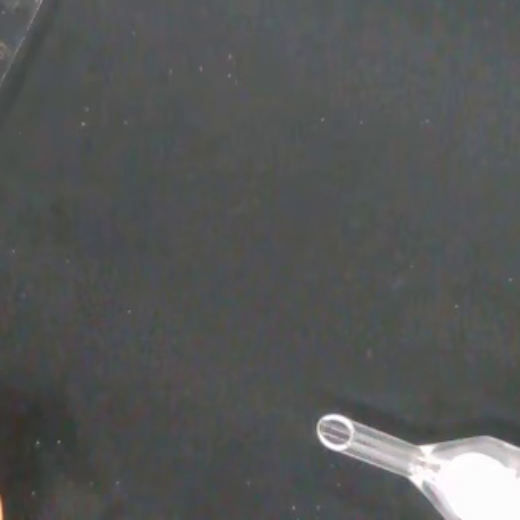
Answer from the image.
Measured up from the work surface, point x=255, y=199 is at 0.0 cm.
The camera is 32.5 cm above the work surface.
